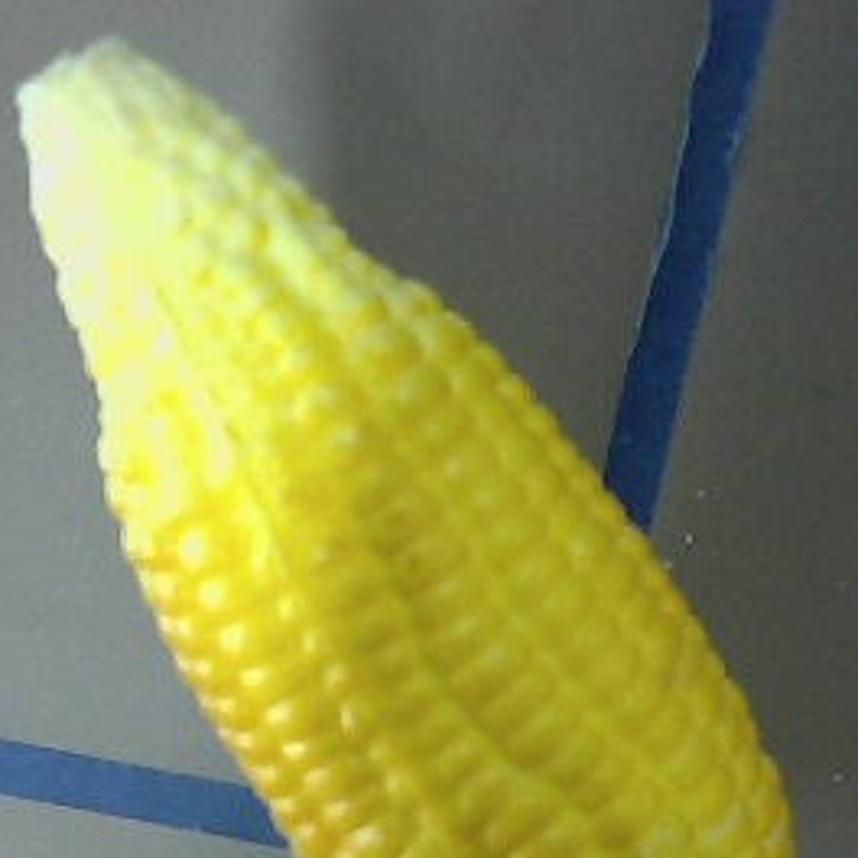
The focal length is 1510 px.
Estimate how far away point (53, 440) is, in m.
0.279
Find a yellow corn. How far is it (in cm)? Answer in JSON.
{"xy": [485, 723], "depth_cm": 14.7}
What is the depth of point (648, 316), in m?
0.274
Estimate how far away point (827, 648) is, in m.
0.281
